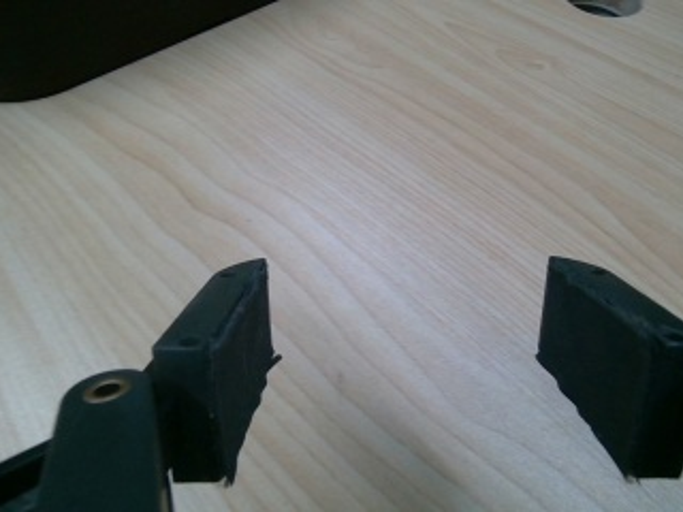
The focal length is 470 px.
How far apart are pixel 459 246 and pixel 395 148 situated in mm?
61

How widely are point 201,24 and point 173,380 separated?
0.256m

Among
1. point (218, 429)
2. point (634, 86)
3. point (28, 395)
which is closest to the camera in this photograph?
point (218, 429)

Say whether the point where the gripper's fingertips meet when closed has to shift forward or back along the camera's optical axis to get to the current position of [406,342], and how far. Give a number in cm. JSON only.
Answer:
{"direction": "forward", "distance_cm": 4.8}

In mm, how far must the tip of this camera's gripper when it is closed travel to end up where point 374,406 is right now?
55

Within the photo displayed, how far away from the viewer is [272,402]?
14.9cm

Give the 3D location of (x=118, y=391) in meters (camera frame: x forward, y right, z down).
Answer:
(0.066, -0.031, 0.019)

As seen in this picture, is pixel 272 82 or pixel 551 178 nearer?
pixel 551 178

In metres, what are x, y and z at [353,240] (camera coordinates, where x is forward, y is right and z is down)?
(0.185, 0.005, -0.006)

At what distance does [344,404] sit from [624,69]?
238 millimetres

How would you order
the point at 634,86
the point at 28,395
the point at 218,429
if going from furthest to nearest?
the point at 634,86 > the point at 28,395 > the point at 218,429

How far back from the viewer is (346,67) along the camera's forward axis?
25.1 cm

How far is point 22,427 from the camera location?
148 millimetres

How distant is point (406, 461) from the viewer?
0.138m

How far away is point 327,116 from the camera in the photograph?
0.228 metres

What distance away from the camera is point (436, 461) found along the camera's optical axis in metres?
0.138

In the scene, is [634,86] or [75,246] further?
[634,86]

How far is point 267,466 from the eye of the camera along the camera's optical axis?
139mm

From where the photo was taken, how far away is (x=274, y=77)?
0.807 feet

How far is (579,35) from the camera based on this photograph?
26.6cm

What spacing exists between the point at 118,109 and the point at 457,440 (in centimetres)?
21.5

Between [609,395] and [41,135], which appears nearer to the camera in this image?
[609,395]

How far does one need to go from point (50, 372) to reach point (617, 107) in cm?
27.3

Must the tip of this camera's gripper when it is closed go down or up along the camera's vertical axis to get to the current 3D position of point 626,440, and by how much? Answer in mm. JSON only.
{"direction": "down", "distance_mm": 23}

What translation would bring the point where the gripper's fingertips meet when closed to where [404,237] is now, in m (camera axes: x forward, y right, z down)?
(0.073, 0.010, -0.014)

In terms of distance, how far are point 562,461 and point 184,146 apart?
0.197 meters

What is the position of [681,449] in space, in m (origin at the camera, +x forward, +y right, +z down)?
(0.068, 0.052, 0.030)
